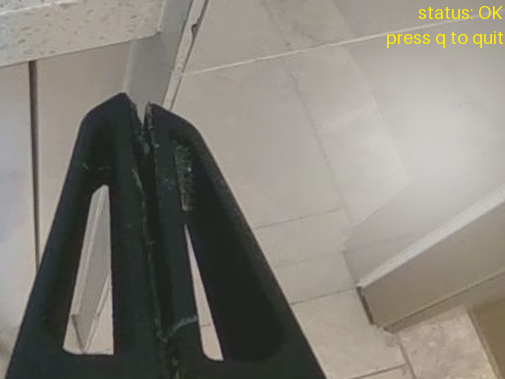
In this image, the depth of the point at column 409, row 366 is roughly 1113 millimetres.
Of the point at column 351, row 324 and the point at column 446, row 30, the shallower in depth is the point at column 446, row 30.
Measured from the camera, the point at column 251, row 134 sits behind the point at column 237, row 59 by 100 millimetres.
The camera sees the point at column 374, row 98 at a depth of 459 millimetres.
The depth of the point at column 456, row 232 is 922 millimetres.
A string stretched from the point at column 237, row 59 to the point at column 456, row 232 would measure 628 millimetres.
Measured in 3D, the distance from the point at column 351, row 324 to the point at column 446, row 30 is 748 millimetres.
